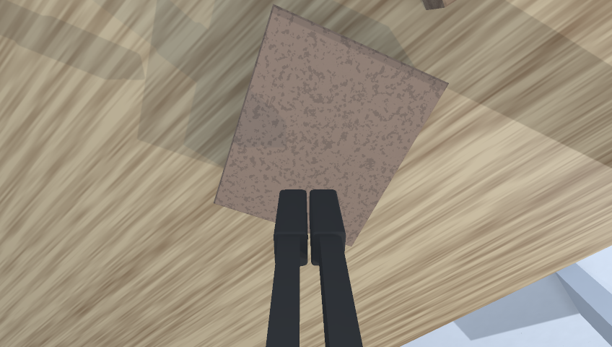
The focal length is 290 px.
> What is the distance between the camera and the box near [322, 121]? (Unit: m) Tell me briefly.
The box near [322, 121] is at a depth of 0.133 m.
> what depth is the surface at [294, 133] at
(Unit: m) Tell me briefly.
Along the camera's viewing axis, the surface at [294, 133] is 0.135 m out.
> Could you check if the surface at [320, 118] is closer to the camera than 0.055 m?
No
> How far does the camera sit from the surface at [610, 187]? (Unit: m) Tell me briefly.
Relative to the camera, the surface at [610, 187] sits at a depth of 0.196 m.
